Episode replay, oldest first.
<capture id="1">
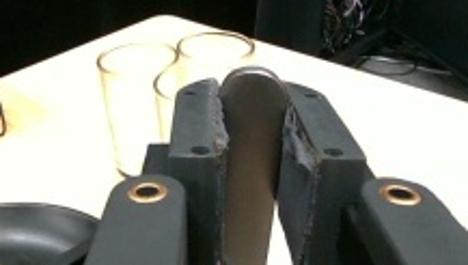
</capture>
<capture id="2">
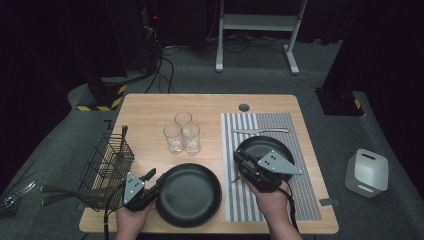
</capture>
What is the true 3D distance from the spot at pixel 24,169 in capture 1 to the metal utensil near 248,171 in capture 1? Approx. 35.8 centimetres.
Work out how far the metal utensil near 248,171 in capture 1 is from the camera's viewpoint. Approx. 11.2 centimetres.
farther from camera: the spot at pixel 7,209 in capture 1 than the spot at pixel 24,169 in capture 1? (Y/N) N.
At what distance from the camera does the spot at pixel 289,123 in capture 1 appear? Approx. 10.2 centimetres.
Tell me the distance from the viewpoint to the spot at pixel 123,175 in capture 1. Approx. 40.2 centimetres.
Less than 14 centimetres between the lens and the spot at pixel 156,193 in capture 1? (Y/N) Y.
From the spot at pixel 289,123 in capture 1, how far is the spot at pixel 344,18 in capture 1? Approx. 182.7 centimetres.
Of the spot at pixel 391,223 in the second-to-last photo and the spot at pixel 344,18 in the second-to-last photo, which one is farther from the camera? The spot at pixel 344,18 in the second-to-last photo.
